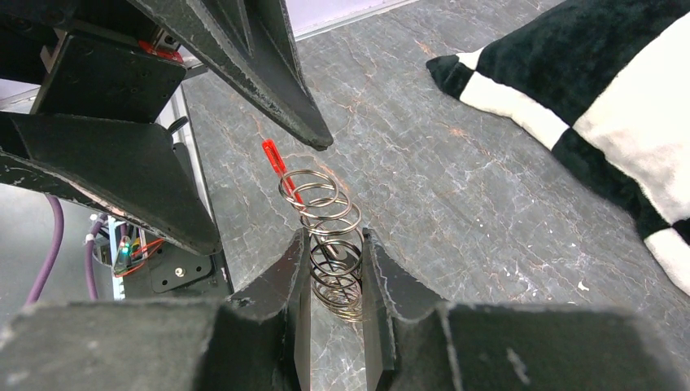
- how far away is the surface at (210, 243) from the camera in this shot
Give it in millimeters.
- 159 mm
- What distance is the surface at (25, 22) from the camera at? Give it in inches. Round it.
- 5 in
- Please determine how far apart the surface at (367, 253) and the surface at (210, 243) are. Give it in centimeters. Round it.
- 8 cm
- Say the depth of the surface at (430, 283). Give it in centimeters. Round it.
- 38 cm
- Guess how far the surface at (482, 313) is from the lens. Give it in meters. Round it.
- 0.03 m
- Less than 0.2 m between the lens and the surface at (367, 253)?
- yes
